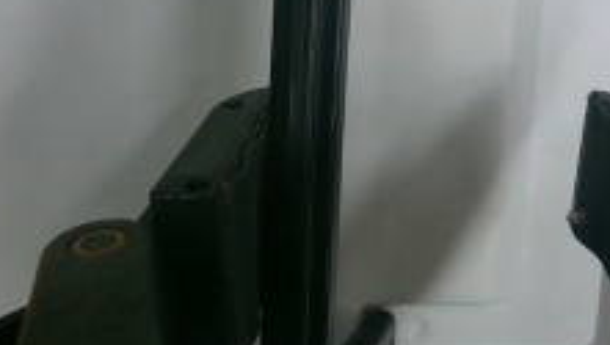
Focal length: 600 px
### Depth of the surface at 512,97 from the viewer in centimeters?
13.2 centimeters

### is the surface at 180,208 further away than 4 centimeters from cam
yes

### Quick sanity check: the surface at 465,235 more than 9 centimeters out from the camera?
yes

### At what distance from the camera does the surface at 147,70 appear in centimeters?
13.3 centimeters

